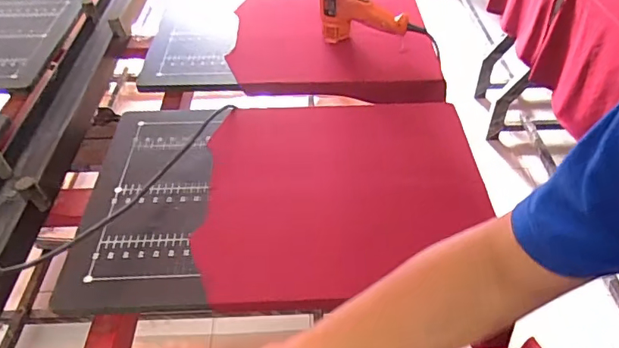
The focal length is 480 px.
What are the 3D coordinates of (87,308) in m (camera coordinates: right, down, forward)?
(-0.272, 0.166, 0.598)

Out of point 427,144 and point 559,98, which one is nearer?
point 427,144

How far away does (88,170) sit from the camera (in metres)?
1.045

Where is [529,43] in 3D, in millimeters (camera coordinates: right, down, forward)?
(720, -425, 1565)

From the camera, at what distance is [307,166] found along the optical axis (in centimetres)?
77.7

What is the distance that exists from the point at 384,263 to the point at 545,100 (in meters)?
2.012

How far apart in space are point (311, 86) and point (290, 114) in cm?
15.4

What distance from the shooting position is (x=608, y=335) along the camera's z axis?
89.0cm

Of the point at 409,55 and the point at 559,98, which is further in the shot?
the point at 559,98

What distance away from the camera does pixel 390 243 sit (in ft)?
2.336

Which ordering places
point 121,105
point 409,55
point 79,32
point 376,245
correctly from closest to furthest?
point 376,245 < point 409,55 < point 79,32 < point 121,105

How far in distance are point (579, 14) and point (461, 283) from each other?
45.92 inches

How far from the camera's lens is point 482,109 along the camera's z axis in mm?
2222

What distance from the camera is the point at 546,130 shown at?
7.259 feet

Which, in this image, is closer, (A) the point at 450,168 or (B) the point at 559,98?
(A) the point at 450,168

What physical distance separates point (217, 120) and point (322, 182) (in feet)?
0.788

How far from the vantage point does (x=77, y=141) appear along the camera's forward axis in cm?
105.0

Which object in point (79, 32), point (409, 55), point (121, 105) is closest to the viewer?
point (409, 55)

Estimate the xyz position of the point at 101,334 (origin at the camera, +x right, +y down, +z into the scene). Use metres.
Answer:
(-0.270, 0.210, 0.633)

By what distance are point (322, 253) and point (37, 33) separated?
909 millimetres

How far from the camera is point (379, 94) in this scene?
969mm

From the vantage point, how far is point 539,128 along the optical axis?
7.017 ft
